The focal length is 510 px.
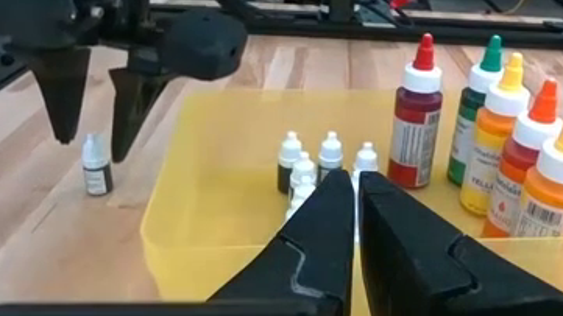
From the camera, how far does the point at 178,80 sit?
0.586 metres

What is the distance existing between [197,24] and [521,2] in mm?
4514

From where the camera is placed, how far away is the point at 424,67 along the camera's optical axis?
356 mm

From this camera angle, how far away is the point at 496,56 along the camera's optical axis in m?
0.356

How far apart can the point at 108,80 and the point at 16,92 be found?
0.303 ft

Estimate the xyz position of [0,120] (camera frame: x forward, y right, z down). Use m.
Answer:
(0.492, -0.263, -0.036)

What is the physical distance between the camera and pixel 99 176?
0.383m

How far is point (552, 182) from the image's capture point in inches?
10.27

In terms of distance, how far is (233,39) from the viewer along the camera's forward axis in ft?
1.073

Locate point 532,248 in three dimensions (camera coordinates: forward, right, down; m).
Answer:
(0.250, 0.126, 0.045)

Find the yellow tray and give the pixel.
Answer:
[211,243]

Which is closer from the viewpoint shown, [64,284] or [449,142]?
[64,284]

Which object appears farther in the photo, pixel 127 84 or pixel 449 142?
pixel 449 142

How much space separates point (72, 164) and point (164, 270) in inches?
8.62

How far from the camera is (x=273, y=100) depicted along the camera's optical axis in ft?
1.293

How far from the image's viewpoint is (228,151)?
0.415 meters

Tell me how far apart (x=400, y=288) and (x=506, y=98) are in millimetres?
284
